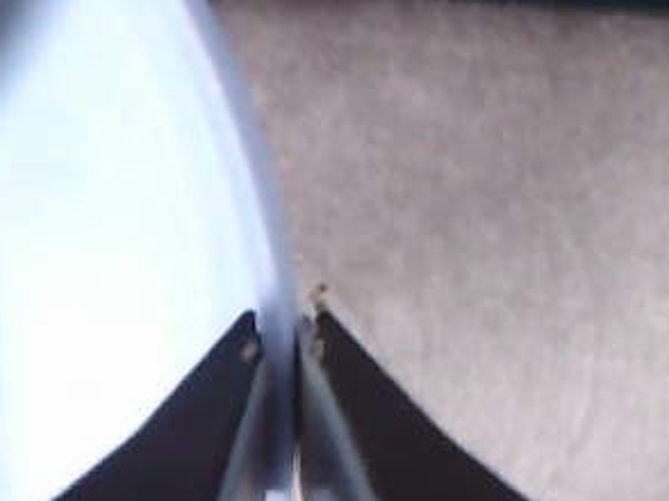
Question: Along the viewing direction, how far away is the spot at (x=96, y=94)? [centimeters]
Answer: It's about 14.9 centimeters away.

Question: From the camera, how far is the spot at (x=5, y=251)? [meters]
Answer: It's about 0.167 meters away.

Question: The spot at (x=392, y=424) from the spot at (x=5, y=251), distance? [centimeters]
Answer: Straight line: 9.0 centimeters.

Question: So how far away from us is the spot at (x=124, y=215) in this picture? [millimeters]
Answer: Its depth is about 155 millimeters.

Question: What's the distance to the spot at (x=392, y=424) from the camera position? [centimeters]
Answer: Approximately 10.1 centimeters.

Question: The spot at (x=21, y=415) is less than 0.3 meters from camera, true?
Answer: Yes.

